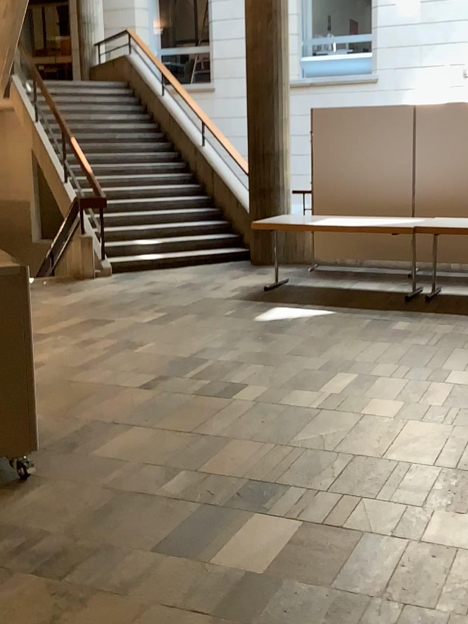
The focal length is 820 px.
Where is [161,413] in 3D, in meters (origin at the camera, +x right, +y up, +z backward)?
(-0.41, -0.58, -4.76)

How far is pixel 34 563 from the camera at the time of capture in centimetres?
315

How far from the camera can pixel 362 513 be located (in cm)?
346

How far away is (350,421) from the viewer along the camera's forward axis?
4523mm

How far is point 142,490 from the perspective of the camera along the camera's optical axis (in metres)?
3.76

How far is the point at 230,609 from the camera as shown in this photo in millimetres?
2793

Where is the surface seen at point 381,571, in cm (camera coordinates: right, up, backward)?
(53, -93, -300)

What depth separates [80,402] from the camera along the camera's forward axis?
5011 mm

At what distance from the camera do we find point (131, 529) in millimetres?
3397

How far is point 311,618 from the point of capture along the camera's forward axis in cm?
273

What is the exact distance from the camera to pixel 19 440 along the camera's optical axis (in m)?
3.99

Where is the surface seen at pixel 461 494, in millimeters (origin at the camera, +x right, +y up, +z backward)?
(987, -788, -3586)
